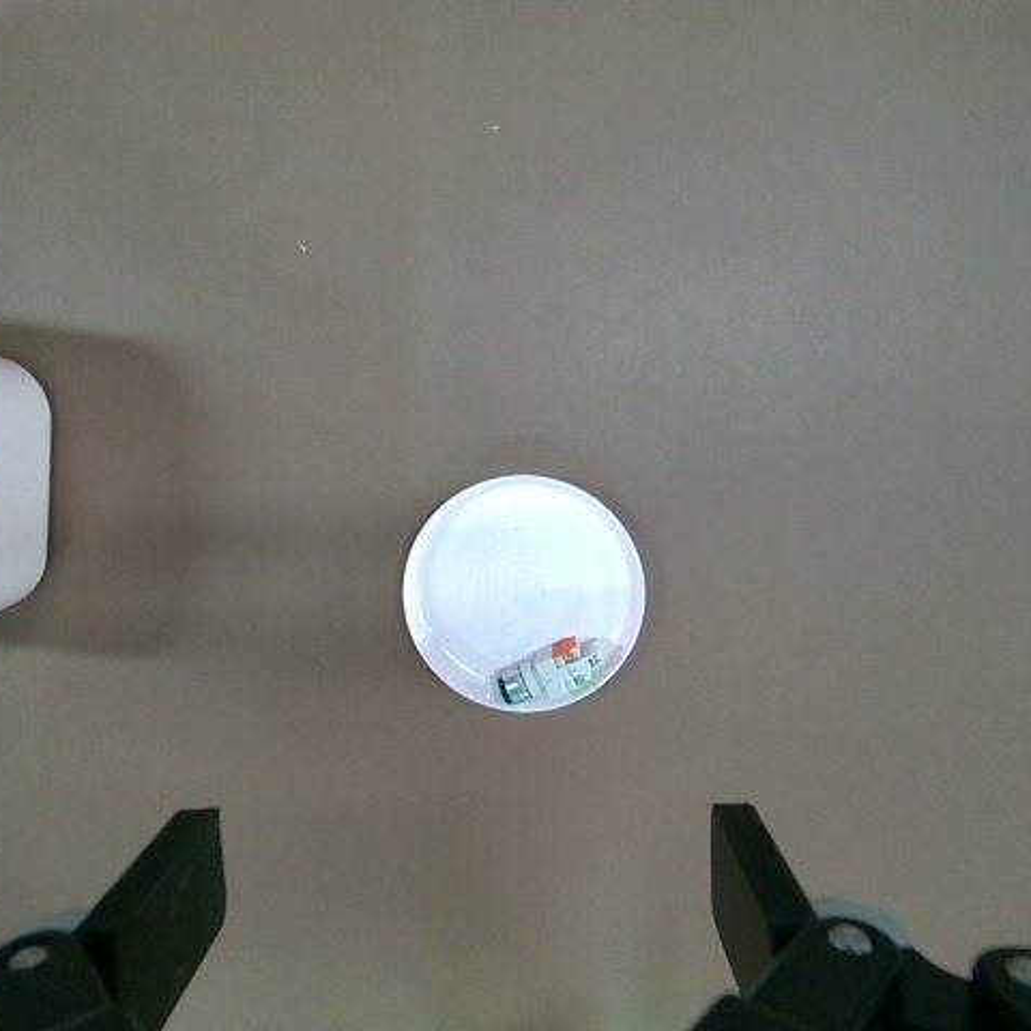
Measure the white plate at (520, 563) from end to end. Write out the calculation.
Physical span ≈ 18.2 cm
Edges: (404, 593), (643, 593)
Span in pixels = 643 − 404 = 239 px
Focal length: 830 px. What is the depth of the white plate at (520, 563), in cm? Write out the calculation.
Depth = focal length × physical span / span in pixels = 830 × 18.2 / 239 = 63.2 cm
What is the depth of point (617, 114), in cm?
60.2
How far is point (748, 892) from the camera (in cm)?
12.2
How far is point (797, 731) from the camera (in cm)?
65.4
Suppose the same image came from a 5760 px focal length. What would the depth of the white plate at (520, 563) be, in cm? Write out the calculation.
Depth = focal length × physical span / span in pixels = 5760 × 18.2 / 239 = 438.6 cm
